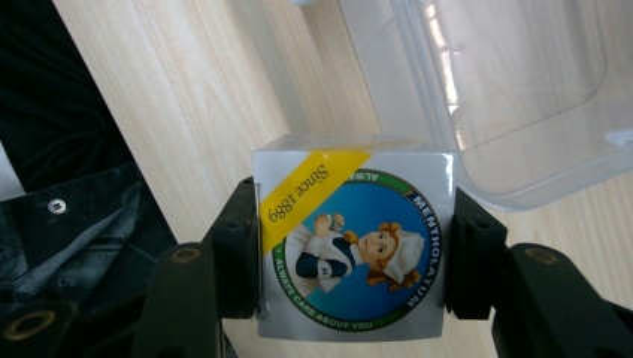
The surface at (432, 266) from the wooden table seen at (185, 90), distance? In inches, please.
Approximately 7.7 in.
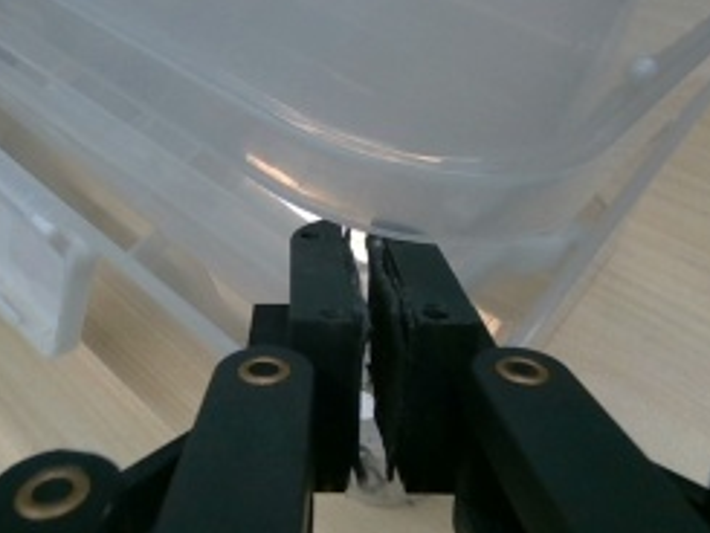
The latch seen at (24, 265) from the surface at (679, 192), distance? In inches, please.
Approximately 11.2 in.
